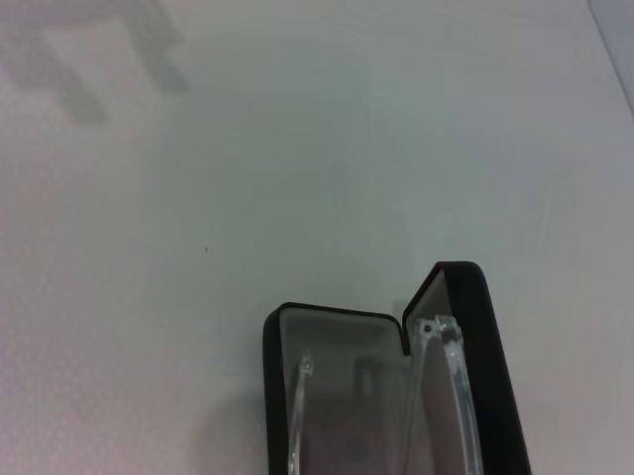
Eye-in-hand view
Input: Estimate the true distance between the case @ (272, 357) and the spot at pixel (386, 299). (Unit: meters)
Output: 0.072 meters
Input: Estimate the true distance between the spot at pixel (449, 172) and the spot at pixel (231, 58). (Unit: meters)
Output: 0.139 meters
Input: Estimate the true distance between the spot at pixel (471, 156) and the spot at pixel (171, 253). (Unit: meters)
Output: 0.198 meters
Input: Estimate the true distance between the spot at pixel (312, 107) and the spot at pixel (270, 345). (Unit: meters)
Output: 0.143 meters
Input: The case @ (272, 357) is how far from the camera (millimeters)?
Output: 247 millimeters
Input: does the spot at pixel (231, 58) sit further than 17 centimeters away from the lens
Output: yes
